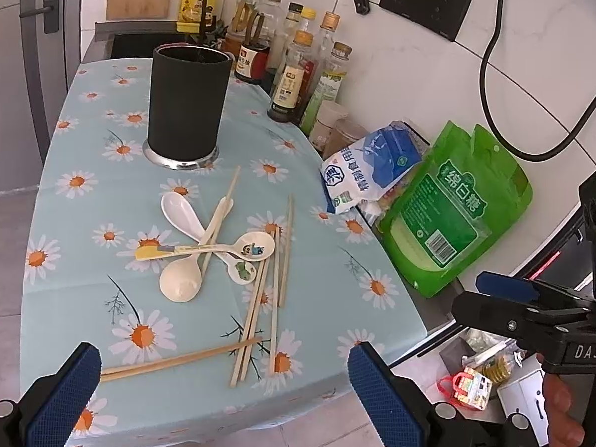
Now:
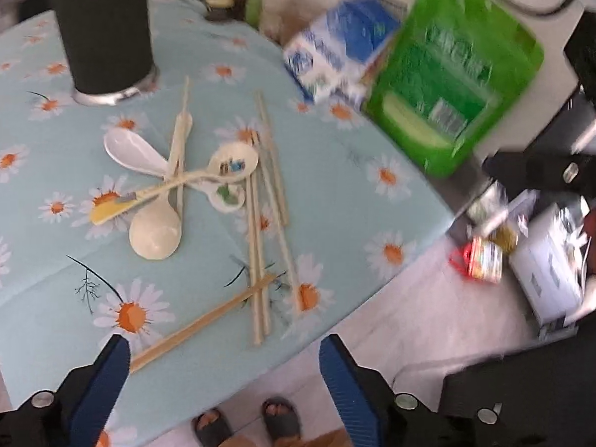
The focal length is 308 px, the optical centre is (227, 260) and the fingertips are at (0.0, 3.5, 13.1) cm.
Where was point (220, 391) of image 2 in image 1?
[194, 411]
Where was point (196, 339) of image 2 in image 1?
[187, 366]
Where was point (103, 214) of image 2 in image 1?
[144, 255]
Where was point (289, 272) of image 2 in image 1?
[272, 340]
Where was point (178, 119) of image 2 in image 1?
[222, 200]
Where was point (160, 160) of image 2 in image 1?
[199, 228]
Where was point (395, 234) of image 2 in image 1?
[368, 334]
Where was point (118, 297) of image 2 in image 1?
[137, 319]
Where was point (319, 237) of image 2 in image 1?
[304, 321]
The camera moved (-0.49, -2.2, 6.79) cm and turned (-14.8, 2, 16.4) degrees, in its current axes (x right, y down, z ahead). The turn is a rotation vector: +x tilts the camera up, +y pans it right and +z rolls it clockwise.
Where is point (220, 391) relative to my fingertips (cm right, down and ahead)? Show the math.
In image 1: (194, 411)
Lens distortion: too large to triangulate
Depth by eye: about 20.3 cm
Right of the camera: about -0.4 cm
Down from the camera: about 9.3 cm
From the fingertips = (right, down, depth) - fingertips = (-0.4, 9.3, 20.3) - (0.0, 3.5, 13.1) = (-0.4, 5.8, 7.2) cm
Would the fingertips close on that exact spot? no
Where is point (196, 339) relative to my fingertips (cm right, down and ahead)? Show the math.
In image 1: (187, 366)
Lens distortion: too large to triangulate
Depth by eye: about 21.7 cm
Right of the camera = (x - centre x) * depth / focal length = (196 - 227) * 21.7 / 308 = -2.2 cm
Down from the camera = (y - centre y) * depth / focal length = (339 - 260) * 21.7 / 308 = 5.6 cm
From the fingertips = (right, down, depth) - fingertips = (-2.2, 5.6, 21.7) - (0.0, 3.5, 13.1) = (-2.2, 2.1, 8.6) cm
Would the fingertips close on that exact spot? no
